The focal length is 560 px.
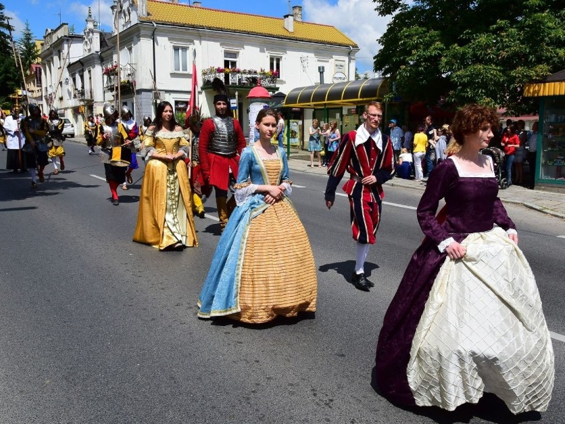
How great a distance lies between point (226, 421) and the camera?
3.10 metres

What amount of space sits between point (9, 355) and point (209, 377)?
154cm

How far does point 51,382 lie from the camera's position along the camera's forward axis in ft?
11.7

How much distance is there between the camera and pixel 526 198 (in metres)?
12.7

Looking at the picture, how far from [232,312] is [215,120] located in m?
3.87

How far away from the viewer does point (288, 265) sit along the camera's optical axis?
4363 mm

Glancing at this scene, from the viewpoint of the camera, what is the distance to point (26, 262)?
6.61 meters

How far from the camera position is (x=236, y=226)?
450 cm

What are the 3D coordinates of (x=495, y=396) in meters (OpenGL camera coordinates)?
(1.29, -1.12, -3.37)

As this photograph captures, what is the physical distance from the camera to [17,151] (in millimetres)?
17171

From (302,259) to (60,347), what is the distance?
76.4 inches

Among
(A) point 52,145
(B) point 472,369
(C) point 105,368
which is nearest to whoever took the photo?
(B) point 472,369

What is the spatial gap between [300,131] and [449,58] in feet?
41.6

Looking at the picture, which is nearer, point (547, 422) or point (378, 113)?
point (547, 422)

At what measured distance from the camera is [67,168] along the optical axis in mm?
18996

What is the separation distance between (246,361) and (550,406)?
1.92 m

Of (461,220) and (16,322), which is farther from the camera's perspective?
(16,322)

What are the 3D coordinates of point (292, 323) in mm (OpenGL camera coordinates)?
(81, -916, -4574)

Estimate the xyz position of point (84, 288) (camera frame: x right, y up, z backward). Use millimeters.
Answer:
(-1983, -766, -5593)

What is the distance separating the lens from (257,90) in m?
17.3

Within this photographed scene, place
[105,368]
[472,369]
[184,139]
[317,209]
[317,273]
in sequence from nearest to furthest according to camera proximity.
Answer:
[472,369], [105,368], [317,273], [184,139], [317,209]

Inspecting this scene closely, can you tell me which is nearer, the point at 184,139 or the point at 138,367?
the point at 138,367

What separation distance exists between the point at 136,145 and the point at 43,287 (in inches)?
251
